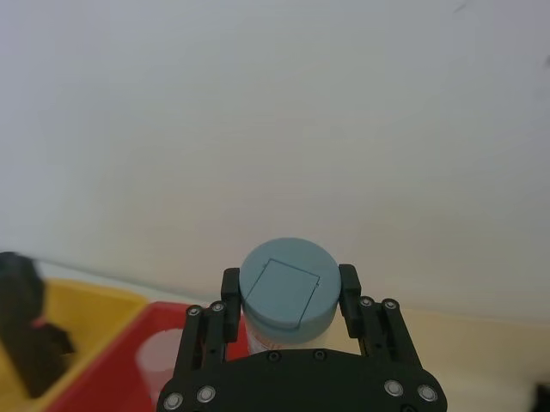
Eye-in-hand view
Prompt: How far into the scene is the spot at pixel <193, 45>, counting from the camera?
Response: 33.1 cm

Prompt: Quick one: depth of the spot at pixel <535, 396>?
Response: 32.1 cm

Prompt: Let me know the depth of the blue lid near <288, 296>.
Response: 15.2 cm

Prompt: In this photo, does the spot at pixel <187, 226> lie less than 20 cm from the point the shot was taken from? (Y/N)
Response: N

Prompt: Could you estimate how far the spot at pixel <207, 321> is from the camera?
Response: 14.4 cm

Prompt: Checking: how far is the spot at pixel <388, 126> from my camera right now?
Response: 30.5 cm

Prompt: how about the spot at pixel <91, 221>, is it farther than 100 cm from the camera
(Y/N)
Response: N

